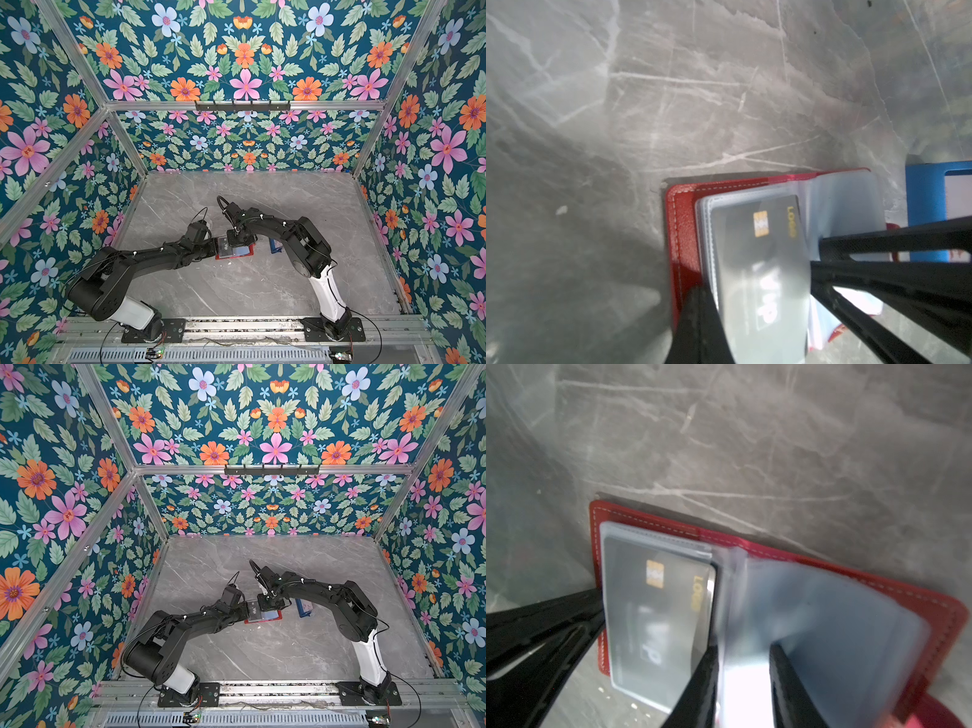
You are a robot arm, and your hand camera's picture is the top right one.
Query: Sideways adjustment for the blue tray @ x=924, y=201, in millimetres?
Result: Right: 203 millimetres.
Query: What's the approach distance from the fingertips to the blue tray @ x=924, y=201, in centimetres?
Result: 9.5 centimetres.
